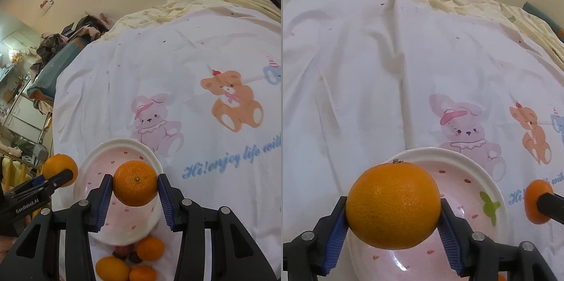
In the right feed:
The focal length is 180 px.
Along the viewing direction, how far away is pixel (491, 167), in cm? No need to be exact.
25cm
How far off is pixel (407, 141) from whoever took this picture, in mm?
232mm
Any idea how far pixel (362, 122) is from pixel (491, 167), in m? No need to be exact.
0.19m
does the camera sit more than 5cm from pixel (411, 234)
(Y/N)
Y
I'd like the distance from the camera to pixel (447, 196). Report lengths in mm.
221mm
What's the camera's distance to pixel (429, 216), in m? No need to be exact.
0.09m
